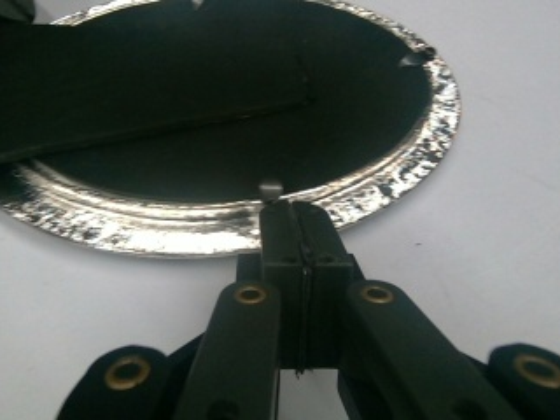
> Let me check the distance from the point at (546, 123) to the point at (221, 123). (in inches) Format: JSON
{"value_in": 5.2}
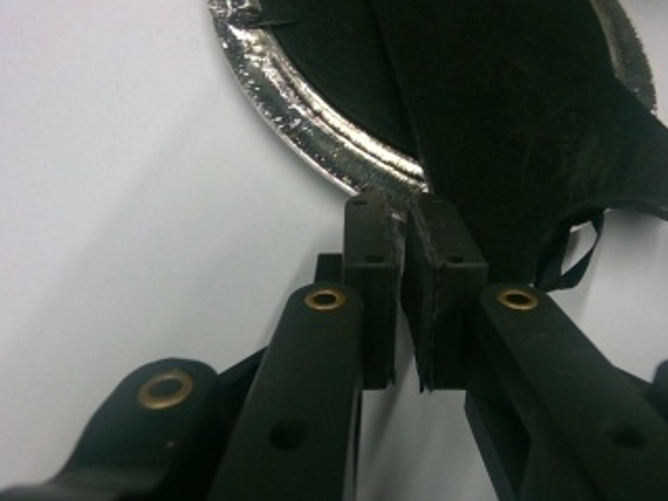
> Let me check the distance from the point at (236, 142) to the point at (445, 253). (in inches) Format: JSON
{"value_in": 2.9}
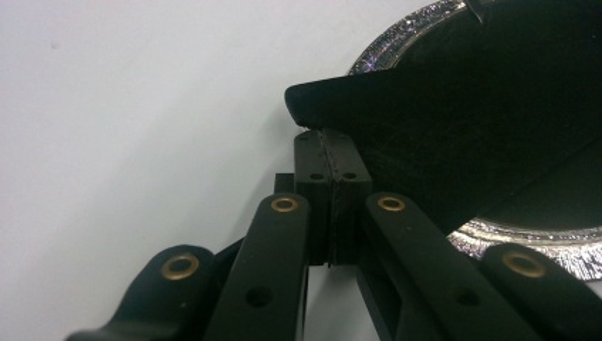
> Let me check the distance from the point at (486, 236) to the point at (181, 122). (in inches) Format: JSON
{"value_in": 4.6}
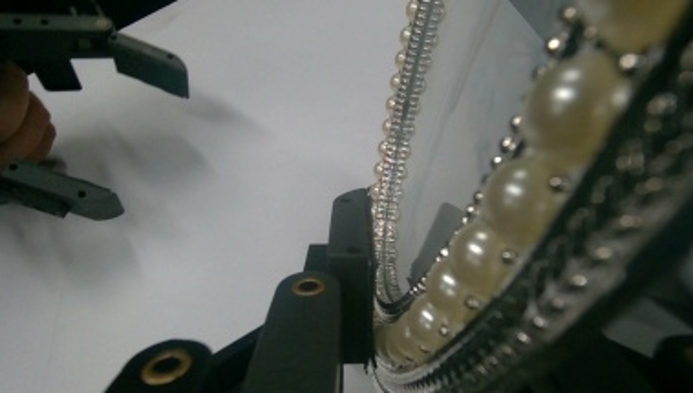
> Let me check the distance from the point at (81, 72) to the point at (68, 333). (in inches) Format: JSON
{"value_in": 10.9}
